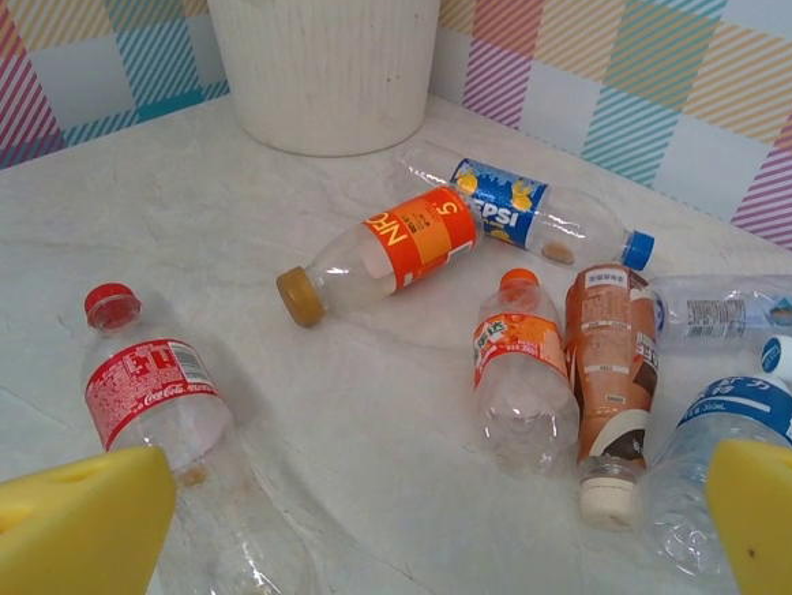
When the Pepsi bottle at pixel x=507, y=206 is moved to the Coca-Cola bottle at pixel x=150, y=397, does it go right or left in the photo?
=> left
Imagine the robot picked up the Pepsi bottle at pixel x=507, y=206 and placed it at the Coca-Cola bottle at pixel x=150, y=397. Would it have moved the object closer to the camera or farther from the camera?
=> closer
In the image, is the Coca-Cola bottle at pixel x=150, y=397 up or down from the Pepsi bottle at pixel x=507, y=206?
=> down
